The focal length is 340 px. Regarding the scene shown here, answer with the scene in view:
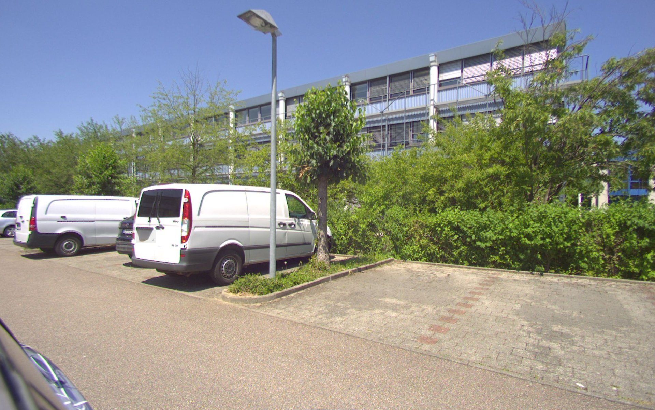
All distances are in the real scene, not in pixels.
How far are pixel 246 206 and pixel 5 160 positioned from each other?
35.6 metres

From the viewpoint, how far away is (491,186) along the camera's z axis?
28.3 ft

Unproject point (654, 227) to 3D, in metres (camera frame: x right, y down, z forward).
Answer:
(6.07, 0.42, 6.22)

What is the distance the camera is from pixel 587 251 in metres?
7.03

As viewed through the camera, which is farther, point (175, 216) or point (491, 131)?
point (491, 131)

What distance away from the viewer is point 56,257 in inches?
415

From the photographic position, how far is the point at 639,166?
8.49 m

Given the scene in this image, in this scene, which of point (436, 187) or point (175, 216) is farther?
point (436, 187)

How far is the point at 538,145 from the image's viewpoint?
7.60 meters

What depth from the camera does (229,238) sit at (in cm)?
639

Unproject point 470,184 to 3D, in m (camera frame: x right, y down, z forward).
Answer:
(3.75, -0.48, 8.64)

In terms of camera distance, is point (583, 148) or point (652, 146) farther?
point (583, 148)

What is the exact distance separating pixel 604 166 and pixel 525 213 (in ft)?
8.40

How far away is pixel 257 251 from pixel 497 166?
624 centimetres

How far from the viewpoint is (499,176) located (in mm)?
9227

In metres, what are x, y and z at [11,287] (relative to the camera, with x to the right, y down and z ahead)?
(-5.88, 1.54, 6.44)

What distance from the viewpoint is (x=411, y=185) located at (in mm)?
10704

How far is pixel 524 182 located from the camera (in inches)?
326

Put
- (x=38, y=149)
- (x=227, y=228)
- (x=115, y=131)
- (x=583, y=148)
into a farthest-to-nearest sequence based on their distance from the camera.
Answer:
(x=38, y=149) > (x=115, y=131) > (x=583, y=148) > (x=227, y=228)

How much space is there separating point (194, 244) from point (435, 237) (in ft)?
19.8

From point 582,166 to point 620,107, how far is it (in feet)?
6.05

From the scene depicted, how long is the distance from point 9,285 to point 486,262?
9.98m

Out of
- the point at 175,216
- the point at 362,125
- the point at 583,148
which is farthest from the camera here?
the point at 583,148
